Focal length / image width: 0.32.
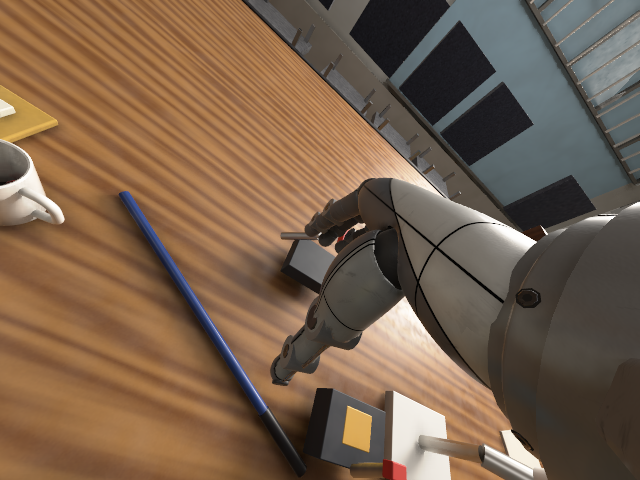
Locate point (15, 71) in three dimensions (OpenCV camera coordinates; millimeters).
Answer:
(-514, -284, 381)

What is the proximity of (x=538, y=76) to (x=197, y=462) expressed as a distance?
12.368 feet

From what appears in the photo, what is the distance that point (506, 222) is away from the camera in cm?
362.8

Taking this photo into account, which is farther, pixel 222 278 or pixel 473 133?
pixel 473 133

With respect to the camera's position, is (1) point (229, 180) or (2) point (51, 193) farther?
(1) point (229, 180)

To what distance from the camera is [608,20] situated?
1997mm

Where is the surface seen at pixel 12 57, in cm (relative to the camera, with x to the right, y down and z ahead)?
(-52.8, -31.3, 38.7)

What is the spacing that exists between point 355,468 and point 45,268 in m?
0.516

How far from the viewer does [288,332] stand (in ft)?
1.492

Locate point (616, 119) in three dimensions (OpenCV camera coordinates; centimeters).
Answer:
(321.2, -130.5, 244.6)

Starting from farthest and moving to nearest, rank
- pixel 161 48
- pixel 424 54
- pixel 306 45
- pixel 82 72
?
pixel 424 54 → pixel 306 45 → pixel 161 48 → pixel 82 72

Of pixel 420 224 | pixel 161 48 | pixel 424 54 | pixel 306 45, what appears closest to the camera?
pixel 420 224

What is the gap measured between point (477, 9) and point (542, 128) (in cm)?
151.8

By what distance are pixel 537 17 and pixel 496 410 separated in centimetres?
321.7

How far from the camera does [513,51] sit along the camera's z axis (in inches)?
89.46

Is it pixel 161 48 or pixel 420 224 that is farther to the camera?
pixel 161 48

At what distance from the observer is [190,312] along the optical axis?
0.373 metres

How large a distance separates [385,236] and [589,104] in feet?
12.805

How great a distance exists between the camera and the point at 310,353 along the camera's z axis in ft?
0.399

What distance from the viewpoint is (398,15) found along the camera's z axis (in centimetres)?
169.7

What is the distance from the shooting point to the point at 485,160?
3058 mm

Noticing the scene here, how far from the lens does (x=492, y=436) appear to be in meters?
0.679

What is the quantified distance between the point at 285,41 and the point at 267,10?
42.50 inches
